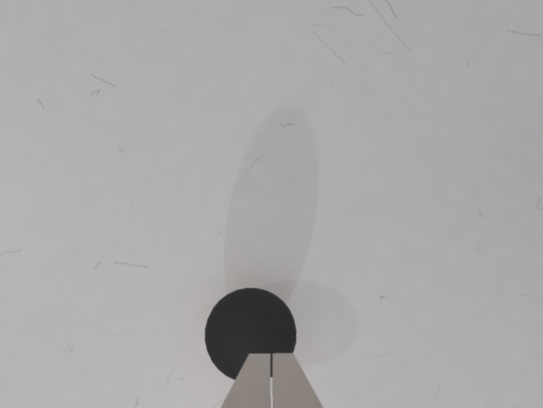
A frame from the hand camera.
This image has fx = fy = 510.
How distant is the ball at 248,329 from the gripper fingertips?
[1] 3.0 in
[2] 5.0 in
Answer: 1
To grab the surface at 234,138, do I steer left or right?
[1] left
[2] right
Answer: 1
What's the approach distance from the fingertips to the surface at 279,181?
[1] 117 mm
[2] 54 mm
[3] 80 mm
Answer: 1
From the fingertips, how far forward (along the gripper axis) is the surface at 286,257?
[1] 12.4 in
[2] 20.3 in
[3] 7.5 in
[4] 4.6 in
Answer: 4
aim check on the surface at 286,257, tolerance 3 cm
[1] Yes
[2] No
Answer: 1
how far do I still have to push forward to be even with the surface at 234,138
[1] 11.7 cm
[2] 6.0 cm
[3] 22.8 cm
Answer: 1
